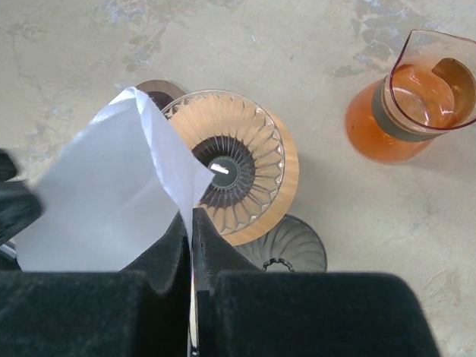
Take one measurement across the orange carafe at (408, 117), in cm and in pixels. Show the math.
Physical size ≈ 13.8 cm
Edge pixels: (373, 158), (475, 42)
Size in the image = √((475 - 373)² + (158 - 42)²) = 154 px
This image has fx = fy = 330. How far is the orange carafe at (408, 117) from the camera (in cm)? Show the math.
Distance from the camera = focal length × physical size / size in the image = 330 × 13.8 / 154 = 29.6 cm
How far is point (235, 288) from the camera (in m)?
0.034
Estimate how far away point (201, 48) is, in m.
0.423
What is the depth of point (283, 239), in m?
0.379
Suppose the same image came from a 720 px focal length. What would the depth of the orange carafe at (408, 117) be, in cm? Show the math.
Distance from the camera = focal length × physical size / size in the image = 720 × 13.8 / 154 = 64.5 cm
